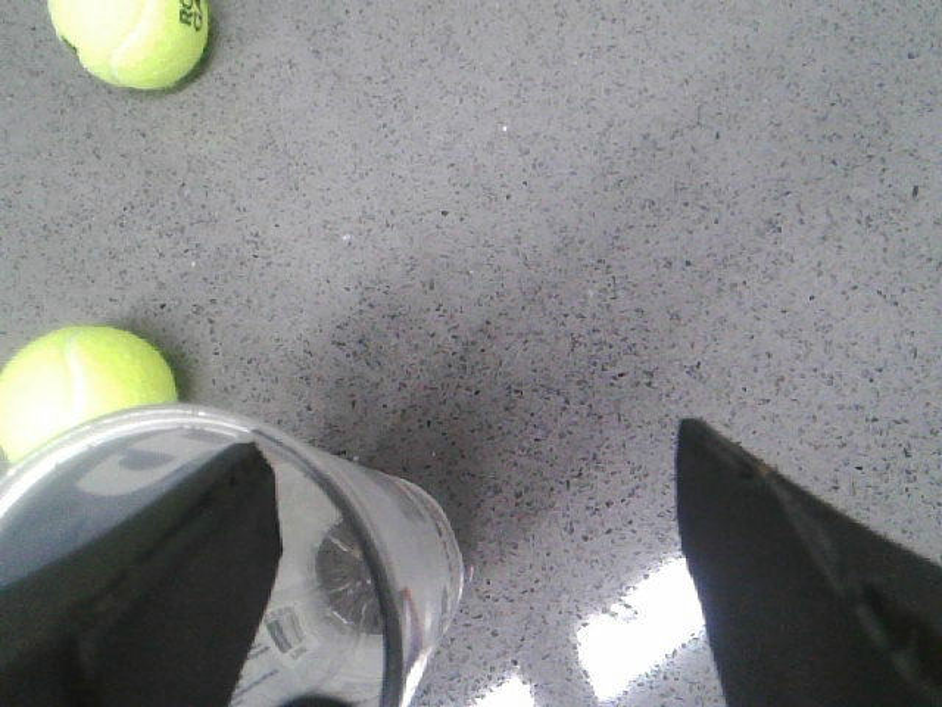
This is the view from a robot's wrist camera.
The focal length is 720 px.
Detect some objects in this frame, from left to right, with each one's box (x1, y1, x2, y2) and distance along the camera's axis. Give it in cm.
- yellow tennis ball: [0, 326, 177, 462]; 26.3 cm
- yellow tennis ball: [49, 0, 209, 90]; 31.5 cm

